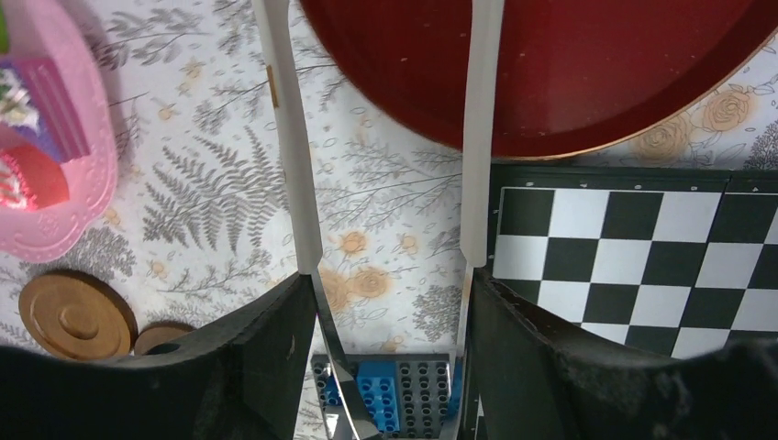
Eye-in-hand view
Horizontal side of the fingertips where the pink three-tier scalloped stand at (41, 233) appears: left
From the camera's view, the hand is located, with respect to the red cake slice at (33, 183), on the right.
